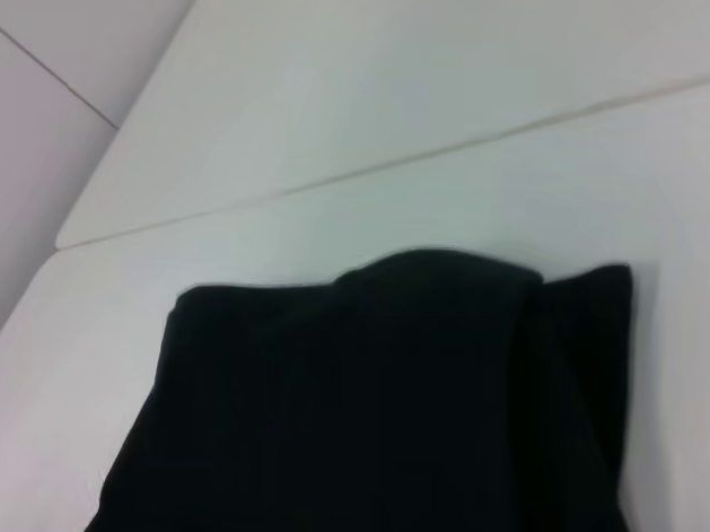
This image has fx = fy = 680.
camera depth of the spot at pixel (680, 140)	29cm
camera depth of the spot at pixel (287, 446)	31cm
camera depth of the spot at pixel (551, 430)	24cm
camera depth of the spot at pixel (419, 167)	40cm
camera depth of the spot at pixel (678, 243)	26cm
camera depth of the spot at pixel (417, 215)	37cm
